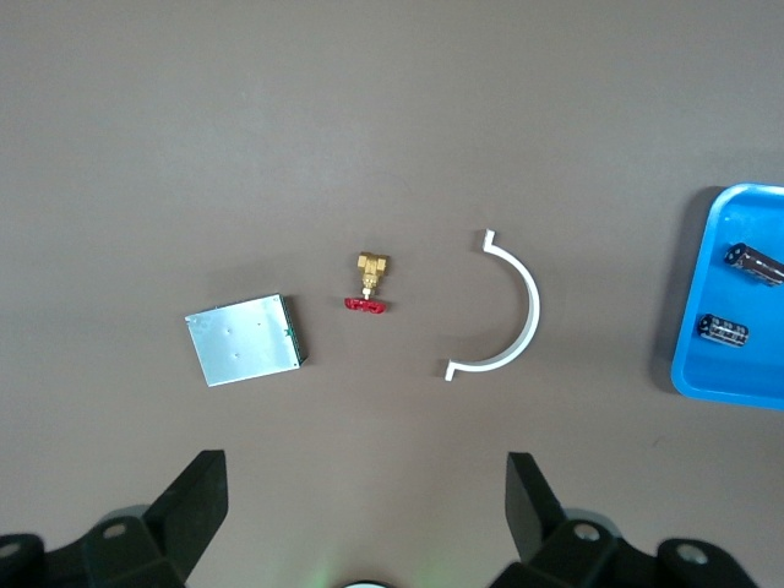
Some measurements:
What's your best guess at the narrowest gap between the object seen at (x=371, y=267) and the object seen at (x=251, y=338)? 9.6 centimetres
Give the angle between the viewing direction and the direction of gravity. 11 deg
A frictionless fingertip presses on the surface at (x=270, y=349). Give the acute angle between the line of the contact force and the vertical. 1 deg
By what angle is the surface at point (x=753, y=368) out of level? 1 deg
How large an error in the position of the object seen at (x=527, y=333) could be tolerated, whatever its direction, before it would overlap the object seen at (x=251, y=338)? 18.2 centimetres
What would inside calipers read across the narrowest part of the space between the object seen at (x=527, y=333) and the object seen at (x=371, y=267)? 11.2 centimetres
